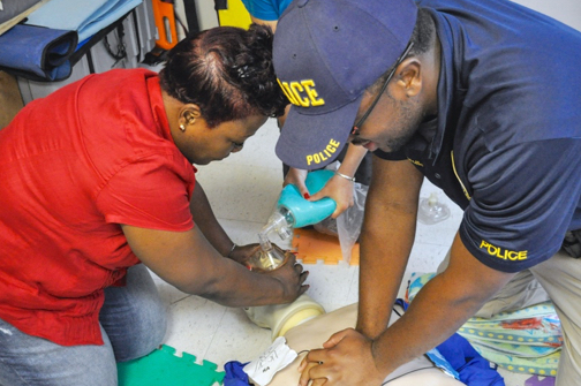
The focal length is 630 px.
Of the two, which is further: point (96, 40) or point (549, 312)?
point (96, 40)

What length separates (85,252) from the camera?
1514 millimetres

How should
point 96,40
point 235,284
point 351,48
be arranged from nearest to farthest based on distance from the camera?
point 351,48 < point 235,284 < point 96,40

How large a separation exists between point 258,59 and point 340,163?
0.97 metres

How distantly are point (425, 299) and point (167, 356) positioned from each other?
1.06 metres

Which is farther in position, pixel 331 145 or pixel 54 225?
pixel 54 225

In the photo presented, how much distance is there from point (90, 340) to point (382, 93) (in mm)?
1152

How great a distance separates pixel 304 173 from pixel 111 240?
86cm

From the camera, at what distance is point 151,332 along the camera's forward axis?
201 cm

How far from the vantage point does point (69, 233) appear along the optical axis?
1.46m

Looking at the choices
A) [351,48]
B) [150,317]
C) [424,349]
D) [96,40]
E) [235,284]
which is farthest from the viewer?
[96,40]

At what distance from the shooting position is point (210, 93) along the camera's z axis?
4.36 ft

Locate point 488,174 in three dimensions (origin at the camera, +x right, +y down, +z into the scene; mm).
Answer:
(331, -31, 1046)

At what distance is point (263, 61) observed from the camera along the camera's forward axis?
1346 mm

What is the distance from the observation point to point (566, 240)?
4.76 ft

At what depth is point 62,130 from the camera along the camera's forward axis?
1394 millimetres

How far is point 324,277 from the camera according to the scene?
229 cm

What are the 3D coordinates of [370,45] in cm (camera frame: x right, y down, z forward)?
(13, -23, 100)

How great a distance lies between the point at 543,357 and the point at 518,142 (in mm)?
1181

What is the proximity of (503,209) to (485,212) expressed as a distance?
0.03 meters

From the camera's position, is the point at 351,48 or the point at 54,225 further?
the point at 54,225

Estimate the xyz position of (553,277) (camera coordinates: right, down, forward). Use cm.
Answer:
(68, 22, 160)

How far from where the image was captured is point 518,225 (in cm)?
105
